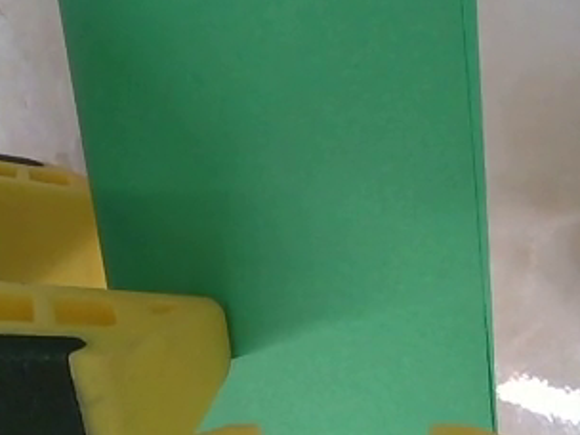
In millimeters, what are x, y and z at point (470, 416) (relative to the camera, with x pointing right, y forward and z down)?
(31, 127, 34)

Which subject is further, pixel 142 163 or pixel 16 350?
pixel 142 163

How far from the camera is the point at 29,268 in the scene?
0.177 m

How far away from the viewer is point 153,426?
118 millimetres

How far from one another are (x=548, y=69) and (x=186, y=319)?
0.227 feet

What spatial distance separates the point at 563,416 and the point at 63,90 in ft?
0.538

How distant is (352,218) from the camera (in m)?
0.125

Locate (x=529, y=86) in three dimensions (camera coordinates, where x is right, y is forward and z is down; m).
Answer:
(0.035, 0.108, -0.019)

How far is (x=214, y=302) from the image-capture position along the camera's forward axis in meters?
0.138

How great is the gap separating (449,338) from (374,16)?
0.054 m

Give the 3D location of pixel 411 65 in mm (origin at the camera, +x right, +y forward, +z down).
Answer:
(19, 113, -23)

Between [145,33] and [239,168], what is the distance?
0.028 meters

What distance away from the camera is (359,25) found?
11.4cm

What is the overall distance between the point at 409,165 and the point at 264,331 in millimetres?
42

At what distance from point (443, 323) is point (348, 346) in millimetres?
18

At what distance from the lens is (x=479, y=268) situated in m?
0.119

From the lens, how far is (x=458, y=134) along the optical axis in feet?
0.374

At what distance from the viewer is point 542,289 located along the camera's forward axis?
0.114 m

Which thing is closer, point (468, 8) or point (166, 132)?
point (468, 8)

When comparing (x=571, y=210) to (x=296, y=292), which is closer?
(x=571, y=210)

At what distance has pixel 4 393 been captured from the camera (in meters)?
0.102
